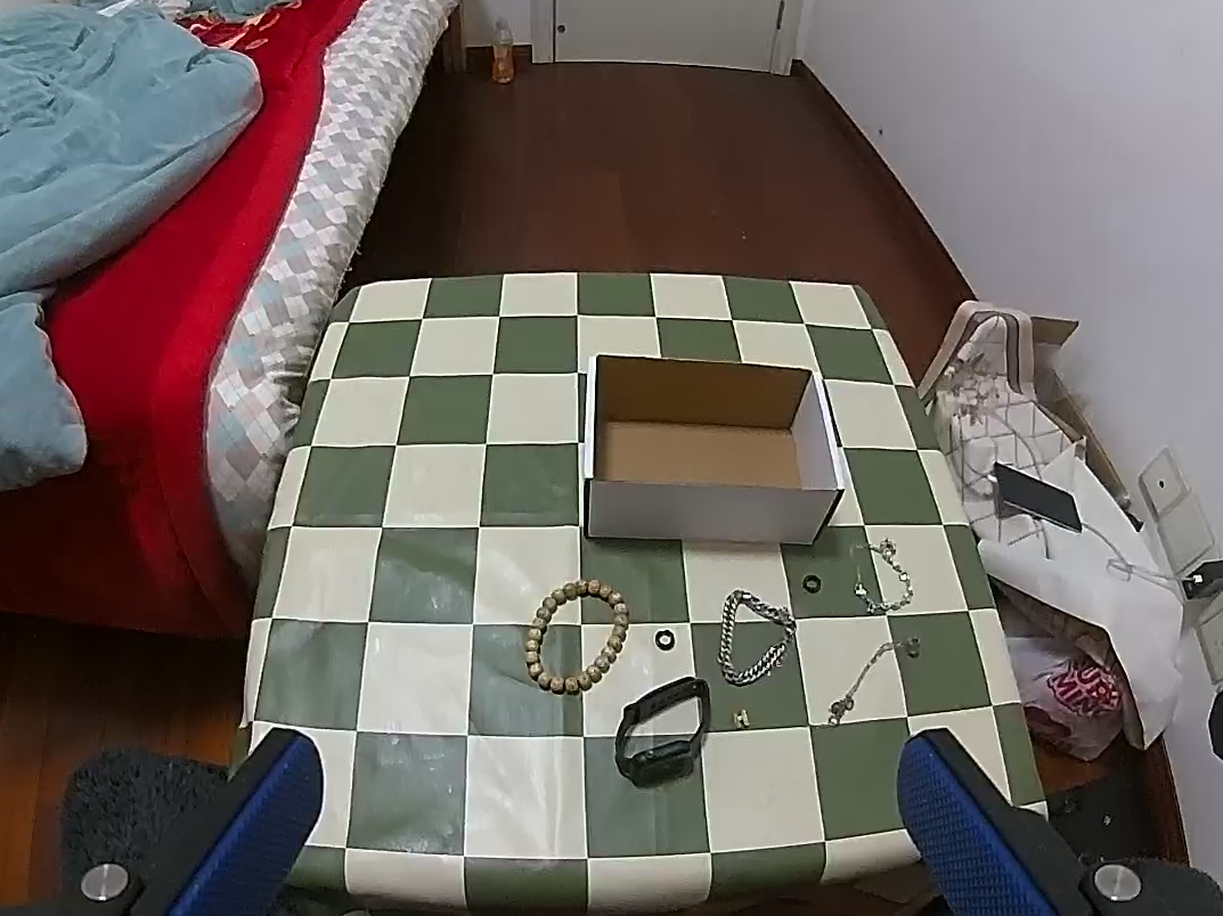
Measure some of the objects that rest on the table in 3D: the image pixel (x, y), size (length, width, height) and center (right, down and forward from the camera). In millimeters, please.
- white cardboard box: [673, 449], [194, 140, 68], [76, -5, 534] mm

